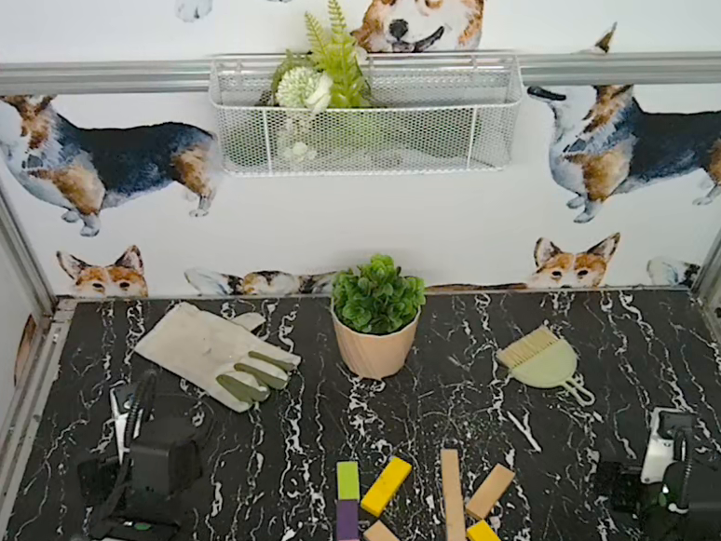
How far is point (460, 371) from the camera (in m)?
1.133
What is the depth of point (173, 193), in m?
1.109
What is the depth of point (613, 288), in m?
1.269
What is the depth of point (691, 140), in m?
1.060
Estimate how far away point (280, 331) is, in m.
1.192
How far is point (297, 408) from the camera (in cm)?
108.7
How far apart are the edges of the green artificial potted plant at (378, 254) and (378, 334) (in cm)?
12.0
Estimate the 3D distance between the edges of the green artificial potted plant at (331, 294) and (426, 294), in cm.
14.3
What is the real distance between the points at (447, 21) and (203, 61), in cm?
32.4
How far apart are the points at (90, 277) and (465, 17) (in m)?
0.765
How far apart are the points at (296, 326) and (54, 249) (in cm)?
43.4
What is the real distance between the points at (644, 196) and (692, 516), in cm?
62.0
